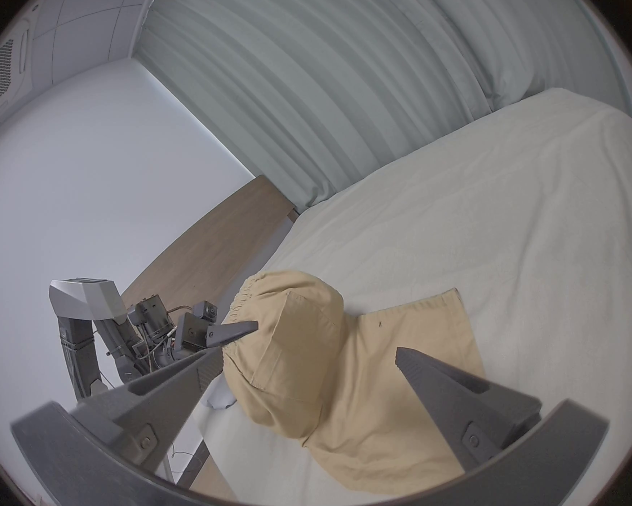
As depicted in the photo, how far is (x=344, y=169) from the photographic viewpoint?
1.23 m

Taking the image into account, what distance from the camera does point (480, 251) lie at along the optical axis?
10.57 inches

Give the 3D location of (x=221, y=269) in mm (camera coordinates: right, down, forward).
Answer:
(-548, 97, 1013)

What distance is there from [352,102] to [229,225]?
3.463 feet

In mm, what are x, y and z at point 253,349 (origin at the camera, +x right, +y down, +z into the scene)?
(-70, 110, 192)

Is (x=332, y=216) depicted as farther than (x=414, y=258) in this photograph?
Yes

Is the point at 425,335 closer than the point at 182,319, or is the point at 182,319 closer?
the point at 182,319

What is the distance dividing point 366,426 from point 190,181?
146.3 centimetres

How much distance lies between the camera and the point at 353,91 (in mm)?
833

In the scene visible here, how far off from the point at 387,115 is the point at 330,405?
1248mm

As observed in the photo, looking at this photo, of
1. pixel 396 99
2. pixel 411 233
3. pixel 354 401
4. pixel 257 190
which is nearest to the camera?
pixel 354 401

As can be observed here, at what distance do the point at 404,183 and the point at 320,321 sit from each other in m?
0.68

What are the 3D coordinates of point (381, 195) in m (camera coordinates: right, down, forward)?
(0.280, -0.243, 0.755)

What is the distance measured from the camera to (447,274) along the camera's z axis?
29.1 centimetres

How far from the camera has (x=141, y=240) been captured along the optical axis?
0.78 metres

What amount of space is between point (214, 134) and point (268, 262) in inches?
44.98

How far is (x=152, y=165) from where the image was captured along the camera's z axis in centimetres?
90.6

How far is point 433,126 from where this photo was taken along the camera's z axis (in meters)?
0.83

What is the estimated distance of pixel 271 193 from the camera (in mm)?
1438

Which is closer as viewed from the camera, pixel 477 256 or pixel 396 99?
pixel 477 256

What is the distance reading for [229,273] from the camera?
1.04 meters

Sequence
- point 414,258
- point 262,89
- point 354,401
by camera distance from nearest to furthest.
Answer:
point 354,401 → point 414,258 → point 262,89

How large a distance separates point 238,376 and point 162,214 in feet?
3.80
